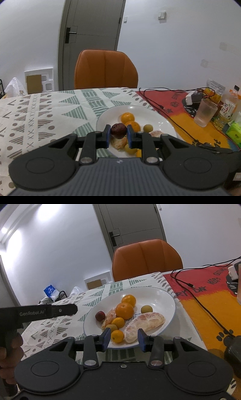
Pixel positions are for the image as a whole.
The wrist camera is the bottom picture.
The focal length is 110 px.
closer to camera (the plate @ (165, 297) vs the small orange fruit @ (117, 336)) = the small orange fruit
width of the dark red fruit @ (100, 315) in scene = 23 mm
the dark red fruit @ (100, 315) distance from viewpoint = 260 mm
